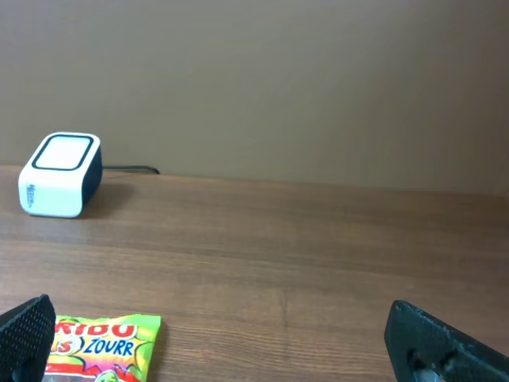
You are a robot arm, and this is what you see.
Aligning the TCP with the small white box at (59, 176) requires a shift to the left.
To be level with the small white box at (59, 176), the gripper must still advance 0.361 meters.
